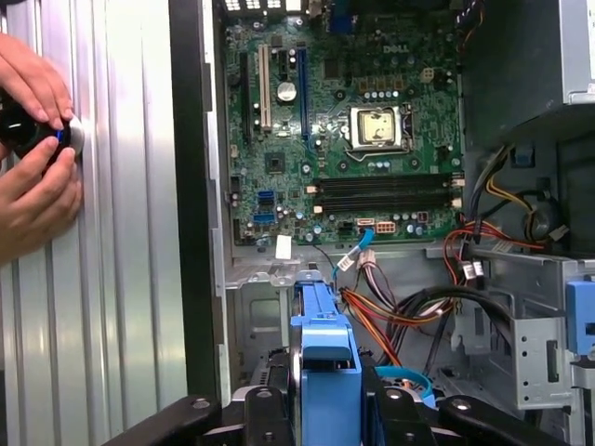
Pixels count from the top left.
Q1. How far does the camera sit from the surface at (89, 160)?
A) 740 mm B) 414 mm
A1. B

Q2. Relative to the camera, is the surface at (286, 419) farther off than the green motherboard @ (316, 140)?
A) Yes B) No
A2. B

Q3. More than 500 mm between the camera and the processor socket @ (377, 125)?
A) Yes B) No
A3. B

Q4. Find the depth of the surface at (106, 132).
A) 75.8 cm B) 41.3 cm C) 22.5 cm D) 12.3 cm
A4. B

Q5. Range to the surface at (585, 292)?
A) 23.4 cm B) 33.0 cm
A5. A

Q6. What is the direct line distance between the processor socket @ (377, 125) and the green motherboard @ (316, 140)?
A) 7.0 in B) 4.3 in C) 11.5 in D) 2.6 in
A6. D

